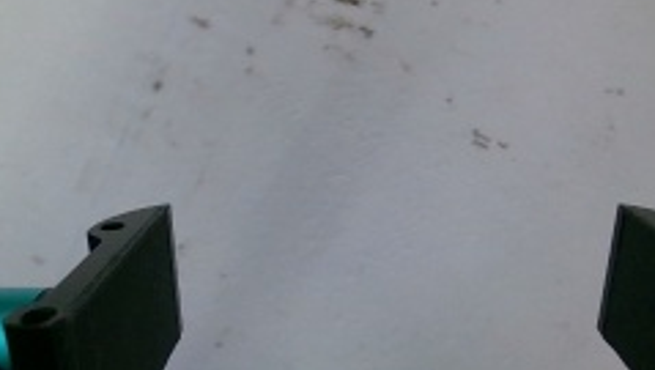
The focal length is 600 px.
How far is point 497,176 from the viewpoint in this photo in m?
0.252

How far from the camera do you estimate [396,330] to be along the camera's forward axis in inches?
10.23

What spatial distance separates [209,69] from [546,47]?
14.0 centimetres

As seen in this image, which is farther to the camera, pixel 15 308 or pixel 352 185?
pixel 352 185

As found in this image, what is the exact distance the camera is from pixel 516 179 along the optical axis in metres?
0.252

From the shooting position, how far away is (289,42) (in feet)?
0.826

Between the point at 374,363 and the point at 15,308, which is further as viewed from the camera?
the point at 374,363

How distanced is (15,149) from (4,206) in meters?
0.026

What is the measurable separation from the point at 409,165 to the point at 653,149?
4.05 inches

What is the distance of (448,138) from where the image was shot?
25.2 centimetres

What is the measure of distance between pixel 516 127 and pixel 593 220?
5.3 centimetres

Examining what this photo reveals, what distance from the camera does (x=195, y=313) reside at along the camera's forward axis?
26.3 cm

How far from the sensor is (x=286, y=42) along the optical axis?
0.826 ft

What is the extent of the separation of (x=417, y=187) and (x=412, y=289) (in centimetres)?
4.5

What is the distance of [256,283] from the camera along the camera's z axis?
0.855 ft

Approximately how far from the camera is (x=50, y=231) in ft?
0.863

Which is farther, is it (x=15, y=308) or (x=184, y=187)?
(x=184, y=187)

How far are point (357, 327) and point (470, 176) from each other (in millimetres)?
82

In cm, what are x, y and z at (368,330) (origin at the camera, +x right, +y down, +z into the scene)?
(1.8, 6.5, 26.0)

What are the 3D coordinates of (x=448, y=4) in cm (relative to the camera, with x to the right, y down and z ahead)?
(4.9, -7.3, 24.8)

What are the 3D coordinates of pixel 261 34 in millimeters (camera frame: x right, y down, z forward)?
(-27, -62, 252)
